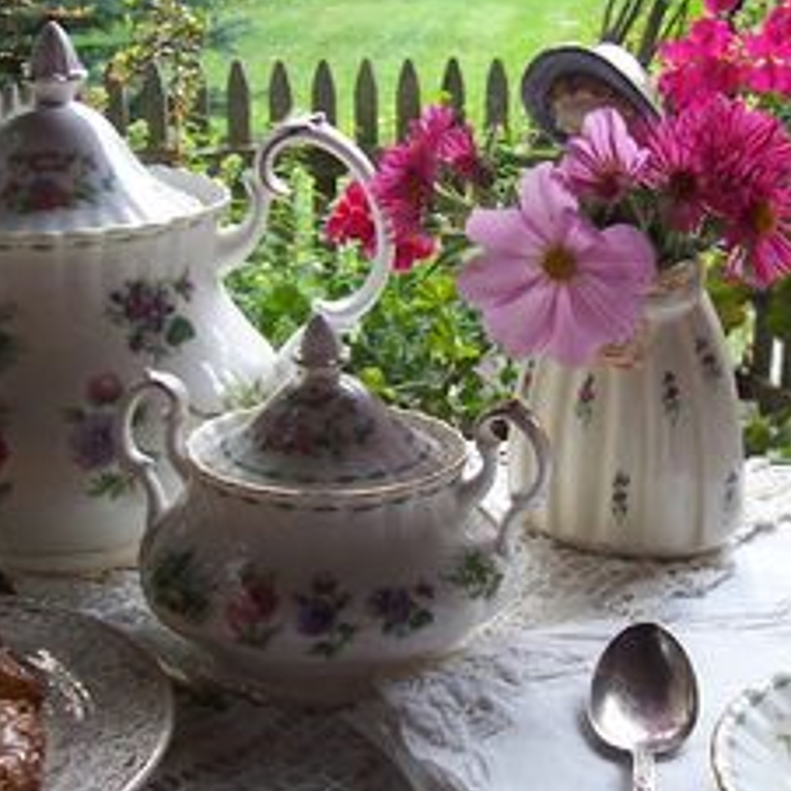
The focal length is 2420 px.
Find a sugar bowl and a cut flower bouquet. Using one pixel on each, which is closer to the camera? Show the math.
Sugar bowl: at (323, 530), depth ~ 75.1 cm
Cut flower bouquet: at (589, 218), depth ~ 83.7 cm
Compare the depths: 75.1 < 83.7
Closer: sugar bowl
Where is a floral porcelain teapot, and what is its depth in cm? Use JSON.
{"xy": [33, 320], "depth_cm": 82.5}
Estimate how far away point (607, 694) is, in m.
0.775
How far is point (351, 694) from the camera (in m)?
0.772
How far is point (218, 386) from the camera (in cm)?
85.8
